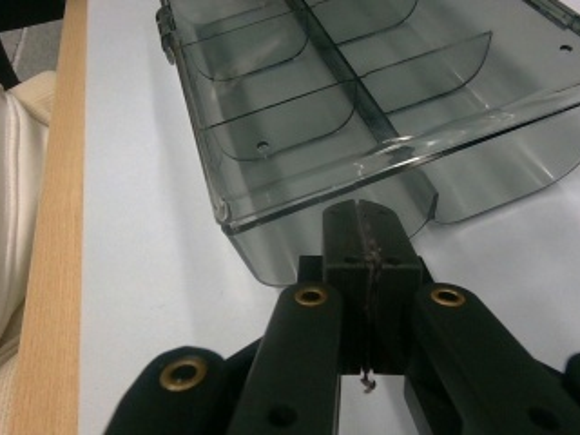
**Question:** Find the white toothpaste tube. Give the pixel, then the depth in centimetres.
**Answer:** No white toothpaste tube visible

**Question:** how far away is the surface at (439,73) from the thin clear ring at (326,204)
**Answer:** Not visible

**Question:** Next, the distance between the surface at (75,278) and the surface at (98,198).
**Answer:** 3.7 cm

